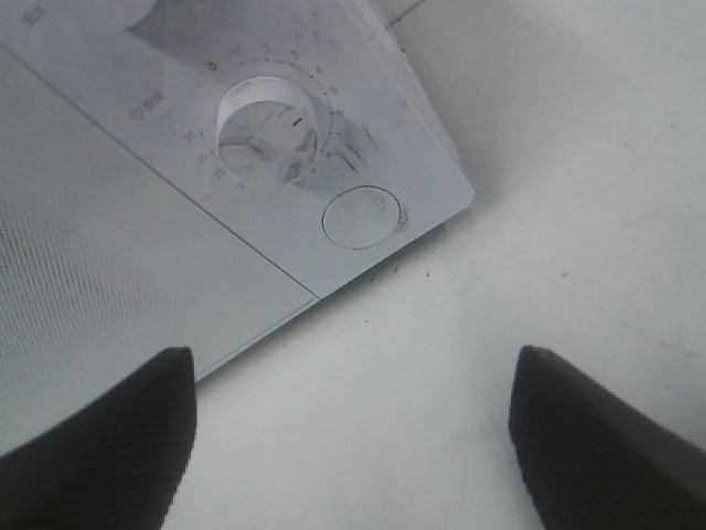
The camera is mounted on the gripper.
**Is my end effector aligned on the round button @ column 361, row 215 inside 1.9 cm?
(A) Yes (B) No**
(A) Yes

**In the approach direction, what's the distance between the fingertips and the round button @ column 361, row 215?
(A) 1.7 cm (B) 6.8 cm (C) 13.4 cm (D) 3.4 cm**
(C) 13.4 cm

